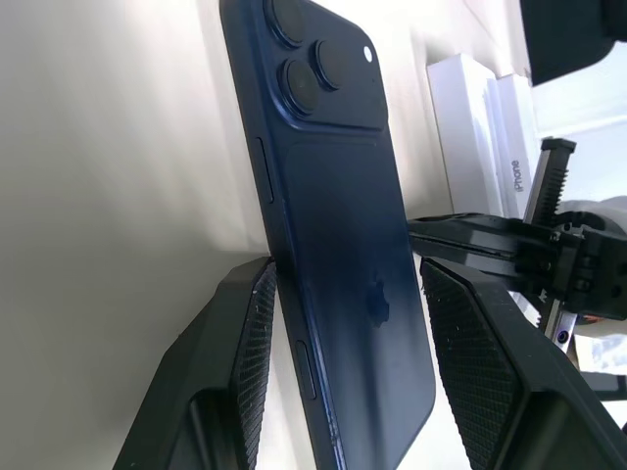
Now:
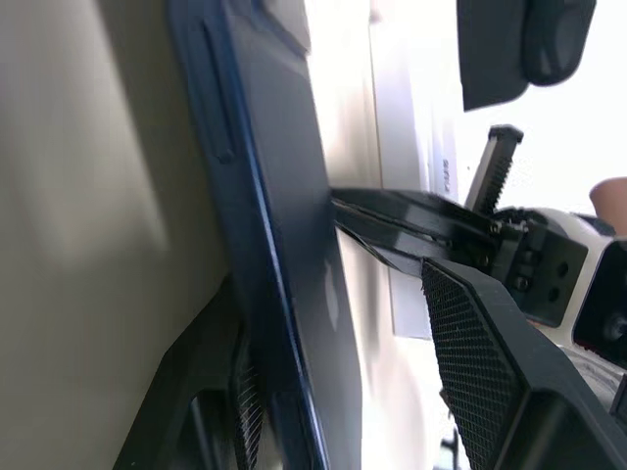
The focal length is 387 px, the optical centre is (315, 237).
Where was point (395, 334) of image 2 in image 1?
hidden
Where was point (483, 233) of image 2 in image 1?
[543, 243]
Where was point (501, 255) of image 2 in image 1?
[562, 258]
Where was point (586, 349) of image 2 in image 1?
out of view
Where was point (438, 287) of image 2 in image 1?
on the gripper
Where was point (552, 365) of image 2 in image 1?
on the gripper
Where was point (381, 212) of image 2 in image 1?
[447, 239]
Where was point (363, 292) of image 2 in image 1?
hidden
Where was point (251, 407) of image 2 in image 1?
on the gripper
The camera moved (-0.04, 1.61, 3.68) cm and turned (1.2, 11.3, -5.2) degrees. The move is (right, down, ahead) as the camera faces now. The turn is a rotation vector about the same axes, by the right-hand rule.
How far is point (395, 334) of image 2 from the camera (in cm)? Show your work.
Same point in image 1: hidden, so can't triangulate
Depth by eye ≈ 22.4 cm
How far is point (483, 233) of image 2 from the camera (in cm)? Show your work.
Same point in image 1: (543, 243)
Lens distortion: small
Without the rotation = (543, 243) rotated by (-1.2, -11.3, 5.2) degrees = (448, 266)
Shift in x = 448 − 483 = -35 px
Pixels from centre = 448 − 315 = 133 px
Depth = (focal length × move right − pixels from centre × move ahead) / shift = (387 × (-0.04) − 133 × 3.68) / (-35) = (-15.48 − 489.44) / (-35) = -504.92 / (-35) = 14.4 cm
